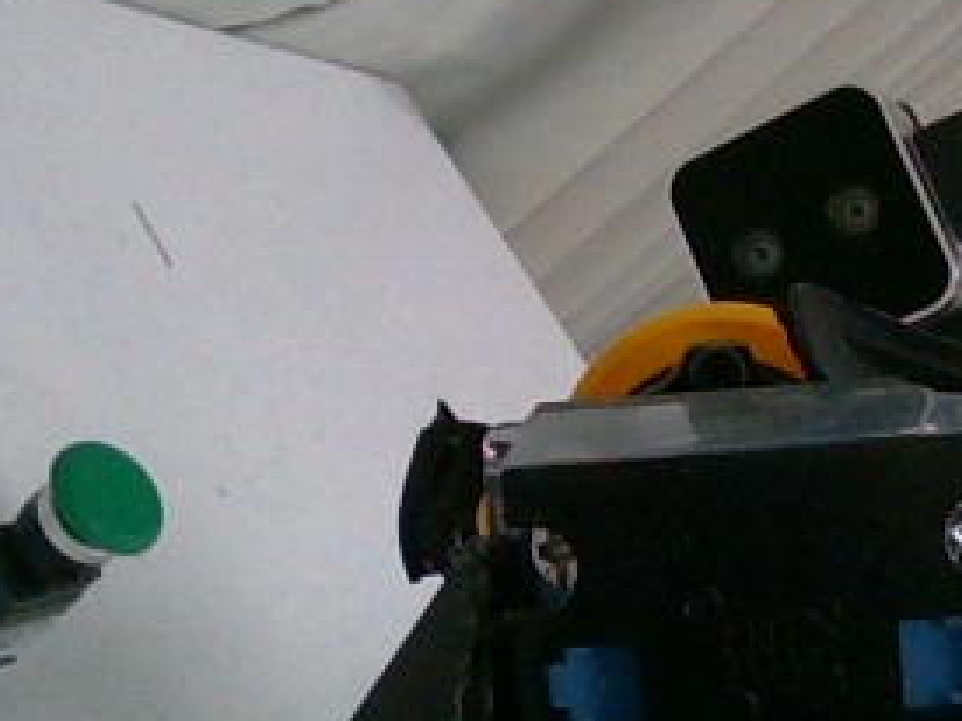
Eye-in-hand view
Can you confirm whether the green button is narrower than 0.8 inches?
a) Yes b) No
b
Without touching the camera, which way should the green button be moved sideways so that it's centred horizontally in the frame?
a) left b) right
b
